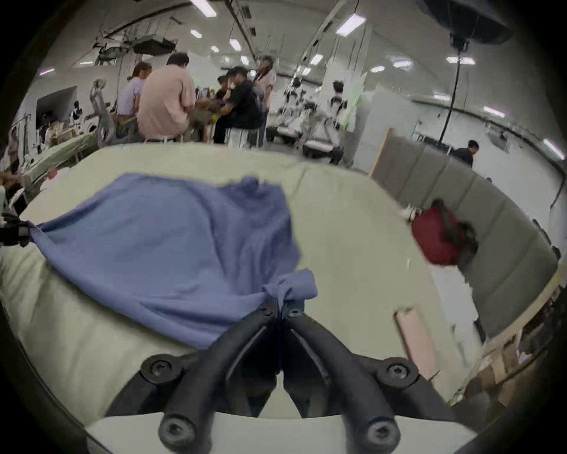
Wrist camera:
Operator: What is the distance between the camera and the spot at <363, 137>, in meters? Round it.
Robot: 2.51 m
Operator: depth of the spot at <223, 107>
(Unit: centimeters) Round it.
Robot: 149 cm
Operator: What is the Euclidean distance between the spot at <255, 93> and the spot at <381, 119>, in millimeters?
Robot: 2220 mm
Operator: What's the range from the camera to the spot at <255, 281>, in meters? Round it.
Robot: 0.25 m
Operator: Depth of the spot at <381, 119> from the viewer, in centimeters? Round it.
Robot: 223 cm
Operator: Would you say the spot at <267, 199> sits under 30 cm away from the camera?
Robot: no
